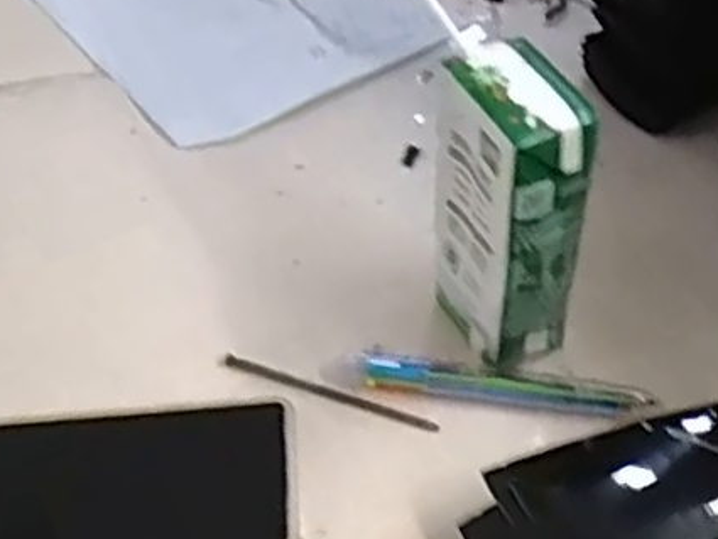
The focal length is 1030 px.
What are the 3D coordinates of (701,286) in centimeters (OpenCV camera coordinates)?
(16.9, 0.8, 49.2)

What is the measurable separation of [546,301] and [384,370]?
7.5 centimetres

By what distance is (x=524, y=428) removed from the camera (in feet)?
1.372

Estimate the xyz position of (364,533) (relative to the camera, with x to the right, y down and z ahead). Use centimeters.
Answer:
(0.2, 10.3, 39.8)

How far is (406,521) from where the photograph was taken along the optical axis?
0.400m

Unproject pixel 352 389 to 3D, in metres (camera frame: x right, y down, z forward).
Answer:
(-0.003, 0.052, 0.442)

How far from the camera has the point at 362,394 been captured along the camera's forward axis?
0.441 m

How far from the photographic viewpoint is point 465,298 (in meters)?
0.439

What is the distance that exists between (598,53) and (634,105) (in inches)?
1.42

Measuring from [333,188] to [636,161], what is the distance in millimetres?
161

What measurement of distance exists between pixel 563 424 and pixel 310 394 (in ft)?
0.359

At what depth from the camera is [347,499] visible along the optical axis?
1.343ft

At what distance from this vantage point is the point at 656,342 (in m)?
0.478

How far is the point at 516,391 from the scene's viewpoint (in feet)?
1.409

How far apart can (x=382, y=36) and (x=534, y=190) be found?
253 mm

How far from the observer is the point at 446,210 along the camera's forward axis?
431 millimetres

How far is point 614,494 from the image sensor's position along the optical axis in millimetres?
369

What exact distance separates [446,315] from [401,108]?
0.478ft
